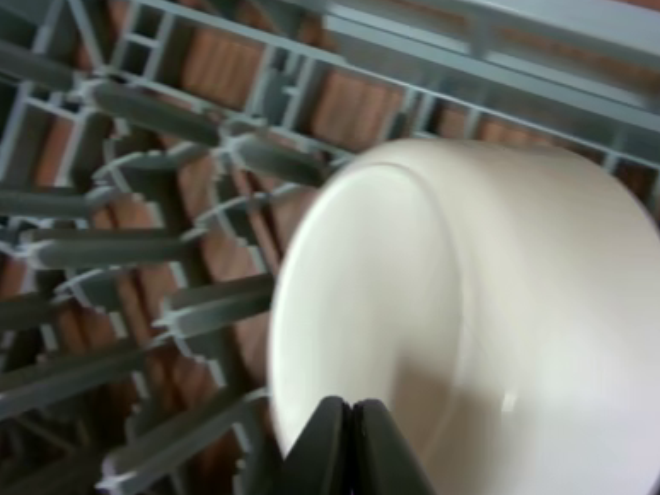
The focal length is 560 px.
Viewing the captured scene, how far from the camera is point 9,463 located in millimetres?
267

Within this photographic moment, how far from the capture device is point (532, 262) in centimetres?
11.0

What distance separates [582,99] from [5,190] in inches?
8.57

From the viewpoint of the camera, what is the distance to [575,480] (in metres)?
0.11

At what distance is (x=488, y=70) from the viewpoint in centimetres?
17.2

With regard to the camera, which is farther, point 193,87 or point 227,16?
point 193,87

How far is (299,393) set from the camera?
0.490 feet

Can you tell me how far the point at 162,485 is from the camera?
251mm

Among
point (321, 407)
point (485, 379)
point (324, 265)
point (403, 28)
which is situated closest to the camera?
point (321, 407)

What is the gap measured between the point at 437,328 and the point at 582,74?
0.09 meters

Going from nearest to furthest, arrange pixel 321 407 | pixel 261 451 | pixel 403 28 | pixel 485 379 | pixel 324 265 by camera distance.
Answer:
1. pixel 321 407
2. pixel 485 379
3. pixel 324 265
4. pixel 403 28
5. pixel 261 451

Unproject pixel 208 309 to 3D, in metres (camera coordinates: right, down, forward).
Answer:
(-0.037, 0.019, 0.172)

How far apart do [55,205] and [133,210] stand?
0.04m

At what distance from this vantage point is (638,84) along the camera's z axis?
5.77 inches

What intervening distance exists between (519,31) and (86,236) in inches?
6.13

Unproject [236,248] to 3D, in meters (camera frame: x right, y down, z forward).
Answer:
(-0.042, 0.000, 0.254)

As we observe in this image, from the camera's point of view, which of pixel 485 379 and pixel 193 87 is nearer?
pixel 485 379

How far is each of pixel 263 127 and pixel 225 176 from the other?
0.03m

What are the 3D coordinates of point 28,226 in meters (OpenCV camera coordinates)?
(-0.146, -0.011, 0.272)

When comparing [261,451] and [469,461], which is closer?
[469,461]

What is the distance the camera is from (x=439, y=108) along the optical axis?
22.3cm

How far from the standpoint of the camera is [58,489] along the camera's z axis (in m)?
0.24

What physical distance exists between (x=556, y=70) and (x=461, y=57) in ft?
0.10
